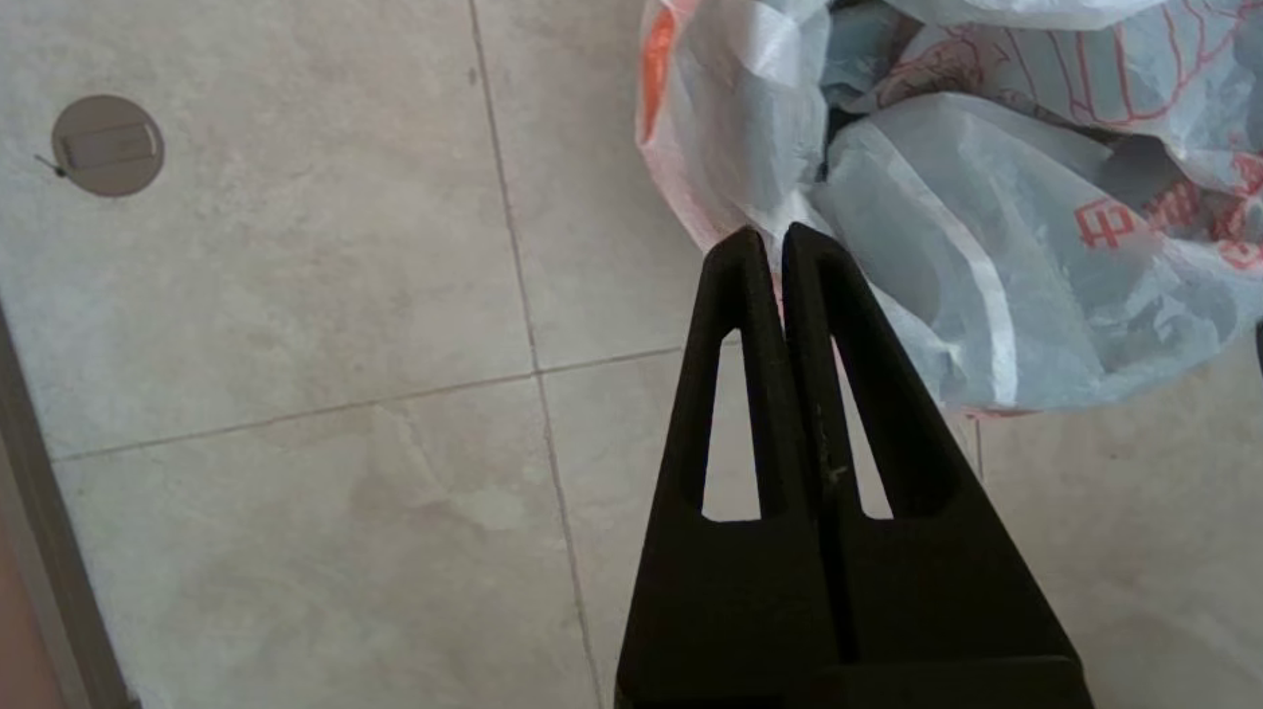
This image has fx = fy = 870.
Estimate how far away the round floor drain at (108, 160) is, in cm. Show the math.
Actual size ≈ 6.1 cm
Edge pixels: (108, 94), (108, 198)
Apparent size = 198 − 94 = 104 px
Depth = focal length × actual size ÷ apparent size = 870 × 6.1 ÷ 104 = 51.0 cm
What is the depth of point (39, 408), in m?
0.536
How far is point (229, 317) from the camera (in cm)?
54.6
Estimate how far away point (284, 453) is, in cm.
56.6
